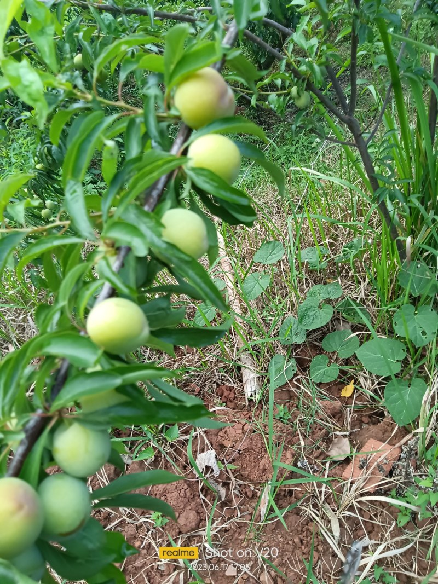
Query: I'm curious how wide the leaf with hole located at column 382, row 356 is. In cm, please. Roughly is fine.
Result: In reality, the leaf with hole located at column 382, row 356 is 6 centimetres wide.
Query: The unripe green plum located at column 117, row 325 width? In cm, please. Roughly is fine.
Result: In reality, the unripe green plum located at column 117, row 325 is 4 centimetres wide.
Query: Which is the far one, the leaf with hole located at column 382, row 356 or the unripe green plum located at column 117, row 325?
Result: Checking the leaf with hole located at column 382, row 356 against the unripe green plum located at column 117, row 325, the farther from the camera turns out to be the leaf with hole.
